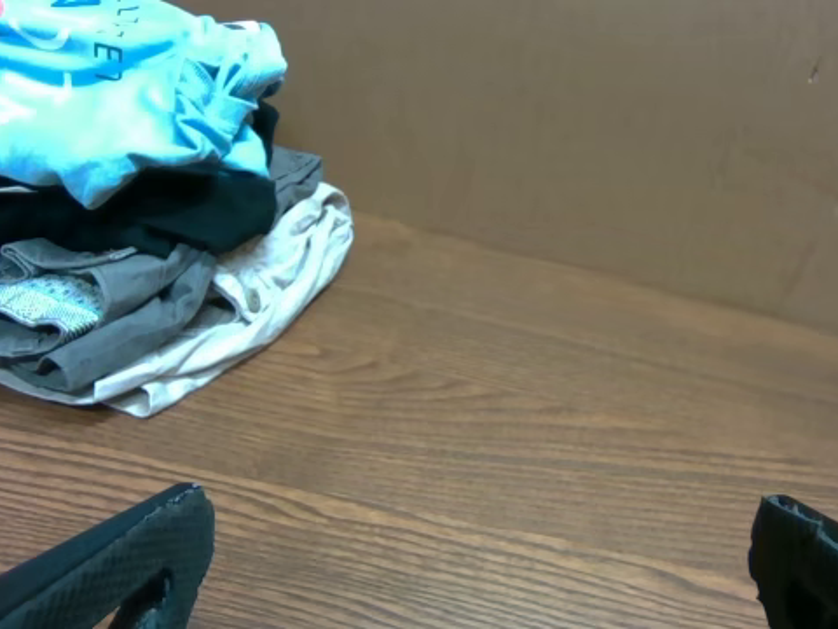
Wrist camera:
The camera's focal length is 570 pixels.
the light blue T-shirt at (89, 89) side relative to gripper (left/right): left
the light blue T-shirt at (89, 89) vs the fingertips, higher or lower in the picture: higher
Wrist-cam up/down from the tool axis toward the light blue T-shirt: up
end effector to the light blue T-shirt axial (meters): 0.28
